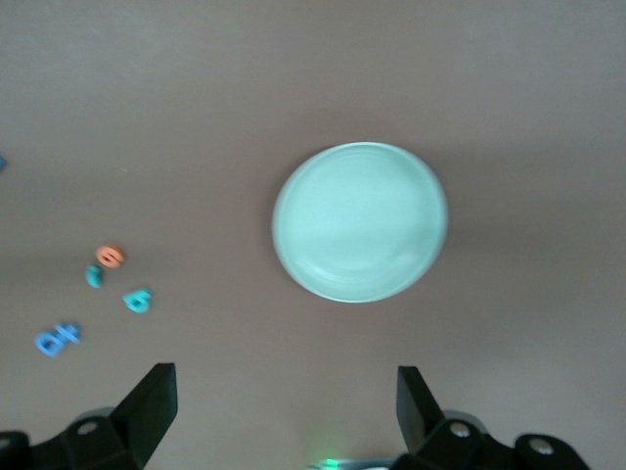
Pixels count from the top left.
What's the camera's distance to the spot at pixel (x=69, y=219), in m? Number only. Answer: 0.446
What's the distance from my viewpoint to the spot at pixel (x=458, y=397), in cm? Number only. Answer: 58.2
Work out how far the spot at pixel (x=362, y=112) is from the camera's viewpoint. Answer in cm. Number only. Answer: 42.0
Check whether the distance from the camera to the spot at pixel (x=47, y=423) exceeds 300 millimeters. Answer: Yes
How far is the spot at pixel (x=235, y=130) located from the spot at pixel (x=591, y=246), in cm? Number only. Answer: 48.0
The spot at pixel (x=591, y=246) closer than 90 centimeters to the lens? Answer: Yes
